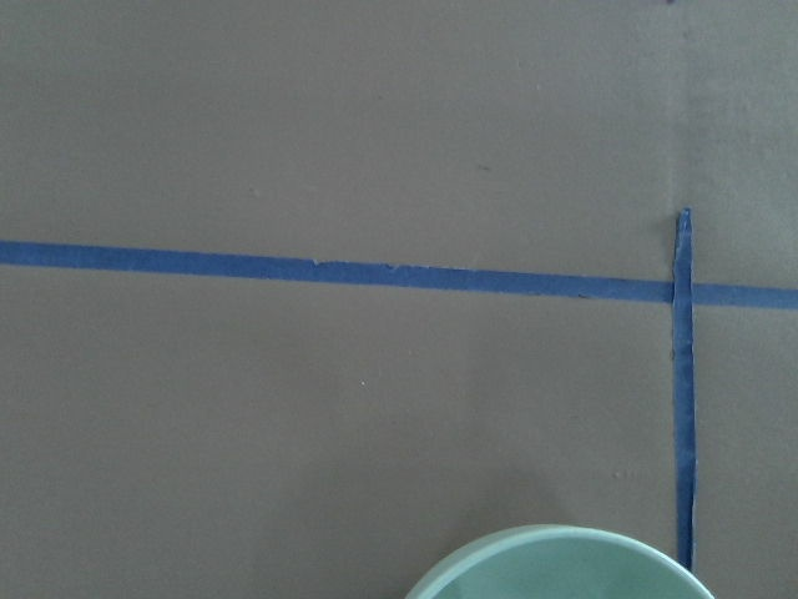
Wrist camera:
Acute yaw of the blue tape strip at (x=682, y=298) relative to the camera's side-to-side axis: 87 degrees
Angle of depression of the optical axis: 80 degrees
